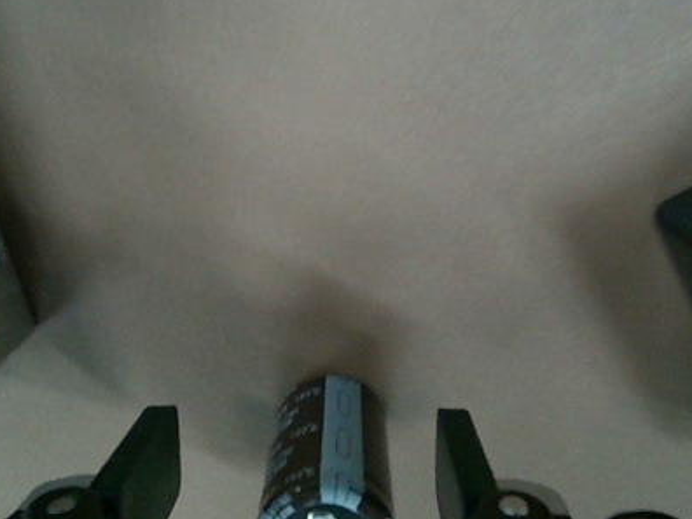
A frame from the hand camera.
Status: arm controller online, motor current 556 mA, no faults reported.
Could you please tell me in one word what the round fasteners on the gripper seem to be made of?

Metal

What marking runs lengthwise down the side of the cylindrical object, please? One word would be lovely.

Stripe

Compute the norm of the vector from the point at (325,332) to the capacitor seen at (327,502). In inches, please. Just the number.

1.9

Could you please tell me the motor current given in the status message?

556 mA

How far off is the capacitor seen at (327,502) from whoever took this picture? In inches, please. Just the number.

5.3

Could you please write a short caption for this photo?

A dark cylindrical capacitor sits between two black gripper fingers above a plain pale surface.

